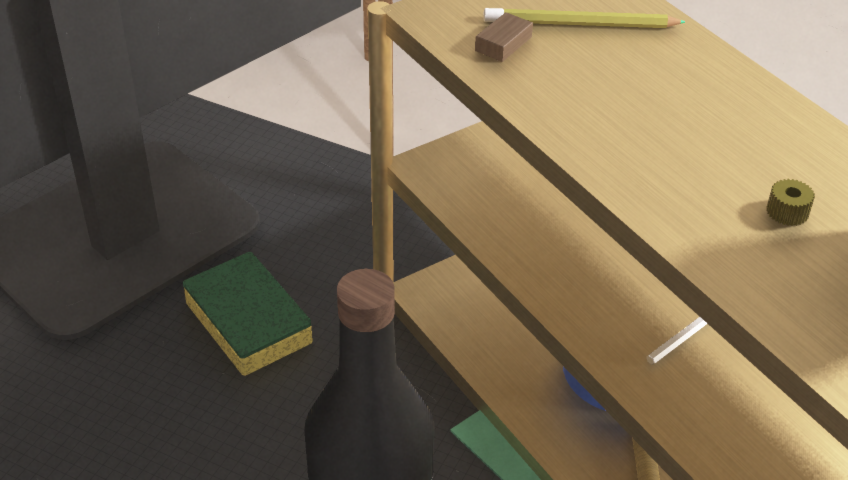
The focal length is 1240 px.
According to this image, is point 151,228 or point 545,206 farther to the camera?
point 151,228

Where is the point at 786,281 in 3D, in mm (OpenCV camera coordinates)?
(195, 22, 668)

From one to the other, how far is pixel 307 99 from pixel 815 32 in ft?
4.083

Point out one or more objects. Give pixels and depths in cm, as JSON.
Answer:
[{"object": "block", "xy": [503, 36], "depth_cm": 81.5}, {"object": "pencil", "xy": [586, 18], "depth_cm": 84.2}]

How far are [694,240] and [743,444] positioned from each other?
0.149 metres

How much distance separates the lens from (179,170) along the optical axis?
1167mm

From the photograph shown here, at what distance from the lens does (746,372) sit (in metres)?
0.801

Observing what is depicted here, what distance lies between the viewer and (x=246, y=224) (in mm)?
1113

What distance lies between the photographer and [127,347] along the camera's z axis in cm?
101.7

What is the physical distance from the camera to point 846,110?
9.122 ft

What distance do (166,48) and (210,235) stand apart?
0.559 ft

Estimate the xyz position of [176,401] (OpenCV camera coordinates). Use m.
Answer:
(-0.194, 0.127, 0.976)

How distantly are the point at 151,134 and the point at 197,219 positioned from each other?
0.493 feet

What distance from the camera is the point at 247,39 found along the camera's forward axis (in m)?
1.102

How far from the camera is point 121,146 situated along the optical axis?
102.2 centimetres

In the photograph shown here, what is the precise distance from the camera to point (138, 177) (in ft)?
3.456

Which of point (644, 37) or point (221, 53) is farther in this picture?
point (221, 53)

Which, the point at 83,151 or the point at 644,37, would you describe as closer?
the point at 644,37
